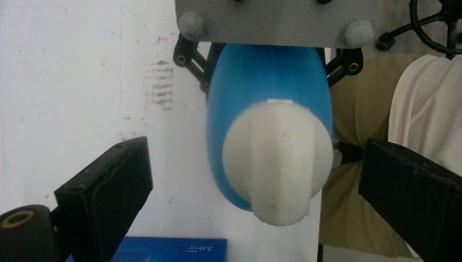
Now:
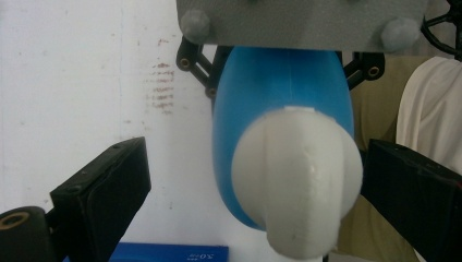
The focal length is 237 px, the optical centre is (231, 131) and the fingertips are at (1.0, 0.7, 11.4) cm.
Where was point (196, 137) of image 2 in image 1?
[195, 132]
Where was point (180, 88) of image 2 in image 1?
[179, 85]
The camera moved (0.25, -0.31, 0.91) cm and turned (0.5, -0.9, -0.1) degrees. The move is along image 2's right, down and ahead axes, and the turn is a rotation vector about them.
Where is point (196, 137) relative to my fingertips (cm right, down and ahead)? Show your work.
Match in image 1: (195, 132)
Lens distortion: small
With the camera's turn undone = (195, 132) rotated by (-0.5, 0.9, 0.1) degrees = (199, 134)
Parallax in x = 199 − 196 = 3 px, too small to triangulate
Depth by eye ≈ 33.5 cm
Right of the camera = (x − centre x) × depth ÷ focal length = (196 − 231) × 33.5 ÷ 237 = -4.9 cm
Down from the camera = (y − centre y) × depth ÷ focal length = (137 − 131) × 33.5 ÷ 237 = 0.8 cm
Offset = (right, down, depth) − fingertips = (-4.9, 0.8, 33.5) − (1.0, 0.7, 11.4) = (-5.9, 0.1, 22.1) cm
Would closing now pinch that exact spot? no
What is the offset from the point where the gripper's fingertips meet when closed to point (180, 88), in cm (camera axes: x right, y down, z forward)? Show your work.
Match in image 1: (179, 85)
Lens distortion: small
With the camera's turn undone = (179, 85) rotated by (-0.5, 0.9, 0.1) degrees = (183, 87)
Parallax in x = 183 − 180 = 3 px, too small to triangulate
Depth by eye ≈ 33.3 cm
Right of the camera = (x − centre x) × depth ÷ focal length = (180 − 231) × 33.3 ÷ 237 = -7.2 cm
Down from the camera = (y − centre y) × depth ÷ focal length = (88 − 131) × 33.3 ÷ 237 = -6.0 cm
Offset = (right, down, depth) − fingertips = (-7.2, -6.0, 33.3) − (1.0, 0.7, 11.4) = (-8.2, -6.7, 21.9) cm
Would closing now pinch that exact spot? no
